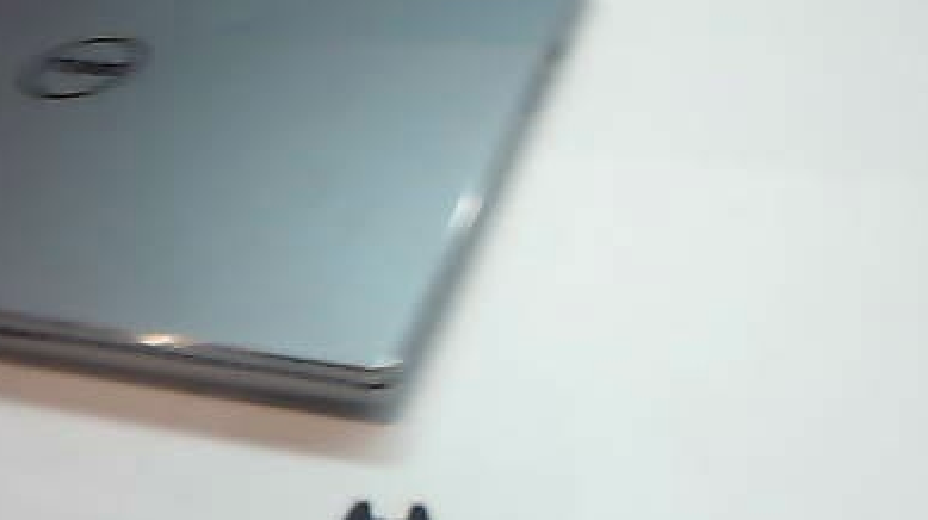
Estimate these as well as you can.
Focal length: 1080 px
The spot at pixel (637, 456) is 0 cm above the table.
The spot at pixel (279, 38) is 2 cm above the table.
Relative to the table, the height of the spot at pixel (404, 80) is 2 cm.
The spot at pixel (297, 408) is 0 cm above the table.
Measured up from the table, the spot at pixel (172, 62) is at 2 cm.
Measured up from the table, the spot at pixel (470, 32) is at 2 cm.
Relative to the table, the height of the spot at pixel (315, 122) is 2 cm.
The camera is 21 cm above the table.
